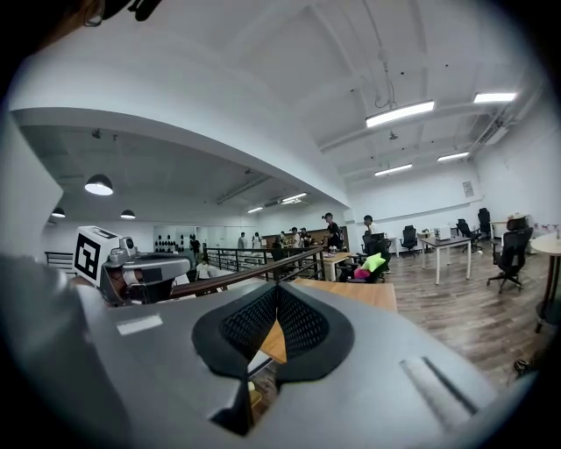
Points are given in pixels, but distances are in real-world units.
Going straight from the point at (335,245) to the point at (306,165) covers 1.98 m.
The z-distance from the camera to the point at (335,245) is 3.04 m.
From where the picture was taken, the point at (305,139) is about 2.64 m away.
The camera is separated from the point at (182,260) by 0.18 m.
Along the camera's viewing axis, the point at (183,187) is 4.71 m out.
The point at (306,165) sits 2.40 m from the camera.
